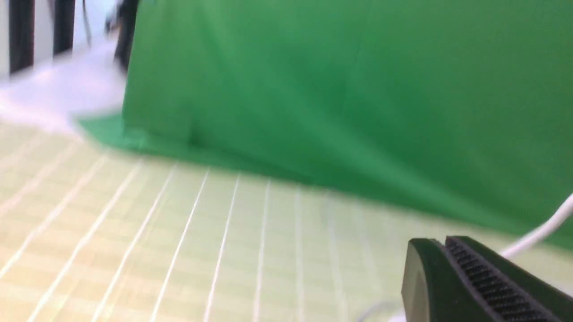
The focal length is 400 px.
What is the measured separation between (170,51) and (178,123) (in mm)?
112

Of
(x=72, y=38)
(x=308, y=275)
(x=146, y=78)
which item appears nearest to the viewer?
(x=308, y=275)

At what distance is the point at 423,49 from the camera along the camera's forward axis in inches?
22.21

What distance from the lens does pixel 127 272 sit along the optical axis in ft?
1.350

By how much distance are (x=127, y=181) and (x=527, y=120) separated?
57.6cm

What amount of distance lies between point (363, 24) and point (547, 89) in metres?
0.281

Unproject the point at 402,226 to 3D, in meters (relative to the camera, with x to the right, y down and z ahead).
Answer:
(0.172, 0.091, 0.610)

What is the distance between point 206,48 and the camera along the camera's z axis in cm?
58.5

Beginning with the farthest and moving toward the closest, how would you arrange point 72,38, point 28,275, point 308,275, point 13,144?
1. point 72,38
2. point 13,144
3. point 308,275
4. point 28,275

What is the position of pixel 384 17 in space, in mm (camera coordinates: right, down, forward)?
(130, -201, 550)

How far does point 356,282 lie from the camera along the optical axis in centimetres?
47.9

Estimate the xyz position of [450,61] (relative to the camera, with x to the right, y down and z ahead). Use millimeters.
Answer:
(226, -147, 569)

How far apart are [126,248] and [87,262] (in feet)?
0.135

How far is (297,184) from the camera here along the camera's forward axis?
636 mm

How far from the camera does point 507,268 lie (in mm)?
99

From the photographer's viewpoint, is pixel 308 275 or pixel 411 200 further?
pixel 411 200

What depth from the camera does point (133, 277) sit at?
0.408 metres

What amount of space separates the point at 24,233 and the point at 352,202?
0.430m

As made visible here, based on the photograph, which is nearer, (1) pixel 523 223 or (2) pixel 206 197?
(2) pixel 206 197

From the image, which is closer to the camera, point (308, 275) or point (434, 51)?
point (308, 275)

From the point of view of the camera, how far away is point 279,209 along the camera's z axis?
1.868ft

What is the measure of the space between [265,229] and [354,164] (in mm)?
193

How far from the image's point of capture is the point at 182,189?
1.817ft
